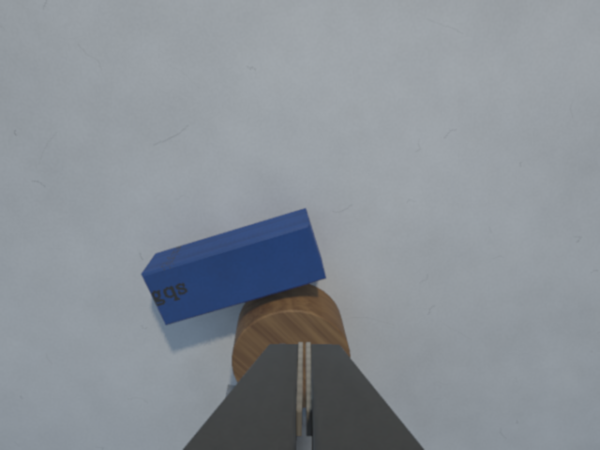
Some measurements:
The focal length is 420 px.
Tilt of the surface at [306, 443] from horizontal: 90 degrees
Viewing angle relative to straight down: 20 degrees
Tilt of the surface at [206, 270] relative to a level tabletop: 0 degrees
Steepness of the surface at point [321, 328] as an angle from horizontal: 0 degrees
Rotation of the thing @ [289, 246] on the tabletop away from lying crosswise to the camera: 17 degrees
